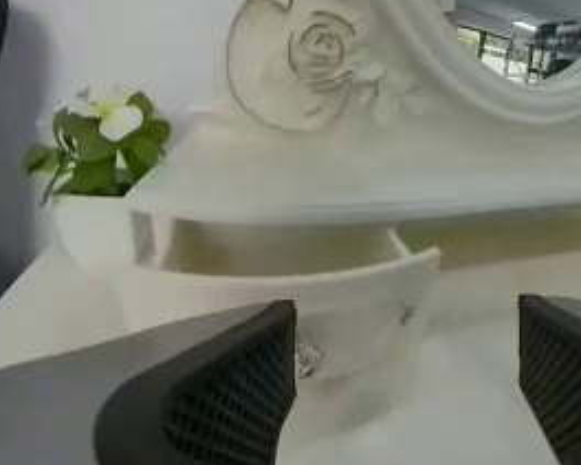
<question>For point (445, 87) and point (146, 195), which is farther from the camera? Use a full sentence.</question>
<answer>Of point (445, 87) and point (146, 195), the one farther from the camera is point (445, 87).</answer>
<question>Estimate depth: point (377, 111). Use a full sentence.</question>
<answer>The picture puts point (377, 111) at a depth of 299 millimeters.</answer>
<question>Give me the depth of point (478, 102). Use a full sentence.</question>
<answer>Measured from the camera, point (478, 102) is 286 millimeters away.</answer>
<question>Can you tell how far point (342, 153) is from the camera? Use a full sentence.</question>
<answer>Point (342, 153) lies at roughly 317 millimeters from the camera.</answer>
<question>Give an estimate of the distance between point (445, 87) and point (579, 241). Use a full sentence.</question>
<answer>Taking depth into account, point (445, 87) and point (579, 241) are 261 millimeters apart.</answer>
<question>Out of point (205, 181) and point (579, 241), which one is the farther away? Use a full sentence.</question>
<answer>Between point (579, 241) and point (205, 181), the one that lies farther from the camera is point (579, 241).</answer>
